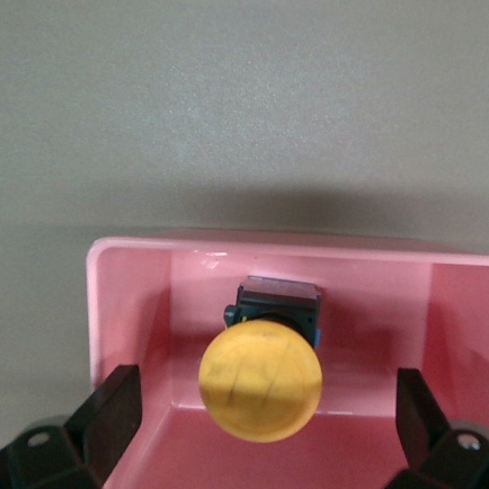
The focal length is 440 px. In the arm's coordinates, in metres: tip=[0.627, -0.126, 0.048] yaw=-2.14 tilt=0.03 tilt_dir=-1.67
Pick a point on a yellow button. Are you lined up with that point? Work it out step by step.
Yellow button: at (261, 383)
Spot straight below the gripper: (272, 379)
Error right in the image ~ -0.002 m
Error up in the image ~ 0.013 m
Image right, in the arm's axes = (cos(yaw), sin(yaw)) = (cos(-2.14), sin(-2.14)) = (-0.539, -0.842)
Image up, in the arm's axes = (-sin(yaw), cos(yaw)) = (0.842, -0.539)
Move = error right * image right + error up * image up = -0.002 * (-0.539, -0.842) + 0.013 * (0.842, -0.539) = (0.012, -0.005) m
Target = tip + move = (0.627, -0.126) + (0.012, -0.005) = (0.639, -0.131) m
Length of the move = sqrt(0.012**2 + (-0.005)**2) = 0.013 m
Lined up (within 0.02 m)? 0.013 < 0.02, so yes
